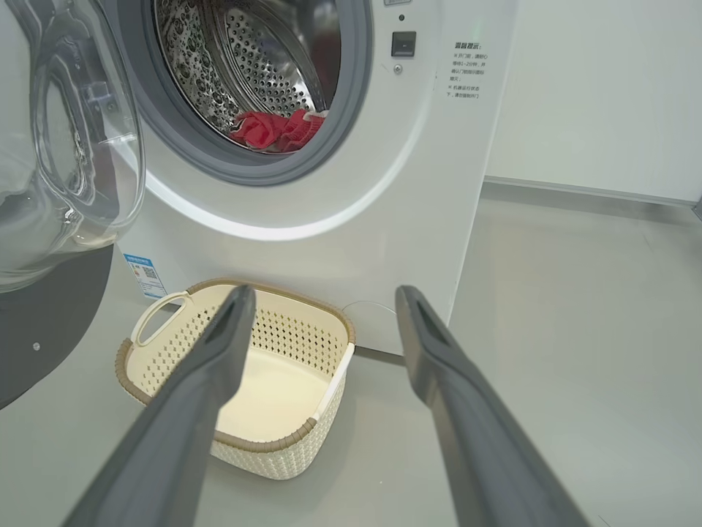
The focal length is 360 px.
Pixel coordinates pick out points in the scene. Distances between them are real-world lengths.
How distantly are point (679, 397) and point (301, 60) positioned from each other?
2.650 ft

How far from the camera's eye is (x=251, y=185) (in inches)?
17.66

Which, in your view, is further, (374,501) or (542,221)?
(542,221)

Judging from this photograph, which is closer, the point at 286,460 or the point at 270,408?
the point at 286,460

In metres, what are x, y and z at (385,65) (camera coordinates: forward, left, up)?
(0.331, -0.031, 0.181)

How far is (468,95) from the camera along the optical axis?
31.6 cm

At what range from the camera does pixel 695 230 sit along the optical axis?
88.1 centimetres

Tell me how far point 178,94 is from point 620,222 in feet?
3.211

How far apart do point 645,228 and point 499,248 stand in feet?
1.189

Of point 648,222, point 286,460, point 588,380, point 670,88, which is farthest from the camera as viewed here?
point 648,222

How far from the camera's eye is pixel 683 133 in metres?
0.778

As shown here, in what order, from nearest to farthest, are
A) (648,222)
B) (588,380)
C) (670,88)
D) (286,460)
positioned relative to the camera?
(286,460), (588,380), (670,88), (648,222)

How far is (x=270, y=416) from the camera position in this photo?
19.39 inches

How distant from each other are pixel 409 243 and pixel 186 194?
0.310 metres

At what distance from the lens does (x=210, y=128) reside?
49.0 centimetres

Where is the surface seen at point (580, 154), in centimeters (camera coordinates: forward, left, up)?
(85.9, -51.4, 24.5)

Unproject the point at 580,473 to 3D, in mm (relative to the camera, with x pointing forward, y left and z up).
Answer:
(463, -280, -256)

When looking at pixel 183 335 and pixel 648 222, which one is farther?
pixel 648 222

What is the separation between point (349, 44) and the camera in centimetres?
32.1

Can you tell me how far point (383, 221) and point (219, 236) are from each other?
235 millimetres

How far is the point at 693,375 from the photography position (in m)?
0.583

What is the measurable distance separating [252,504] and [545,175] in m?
0.909

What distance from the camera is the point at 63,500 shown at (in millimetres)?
391
